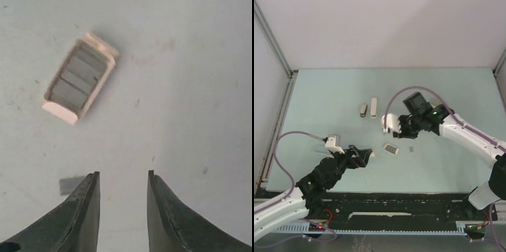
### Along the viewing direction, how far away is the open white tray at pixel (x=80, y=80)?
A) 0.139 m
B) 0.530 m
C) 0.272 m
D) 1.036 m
C)

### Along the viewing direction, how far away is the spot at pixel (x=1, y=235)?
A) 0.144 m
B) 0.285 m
B)

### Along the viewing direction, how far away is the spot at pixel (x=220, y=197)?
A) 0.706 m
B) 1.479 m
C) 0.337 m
C)

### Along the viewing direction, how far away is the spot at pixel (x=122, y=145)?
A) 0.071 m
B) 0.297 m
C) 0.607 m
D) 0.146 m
B)

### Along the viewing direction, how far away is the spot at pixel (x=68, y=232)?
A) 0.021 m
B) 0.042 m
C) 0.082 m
C)

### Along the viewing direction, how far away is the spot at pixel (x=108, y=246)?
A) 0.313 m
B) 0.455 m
A)

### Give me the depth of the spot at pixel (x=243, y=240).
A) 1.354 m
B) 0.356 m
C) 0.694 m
B)

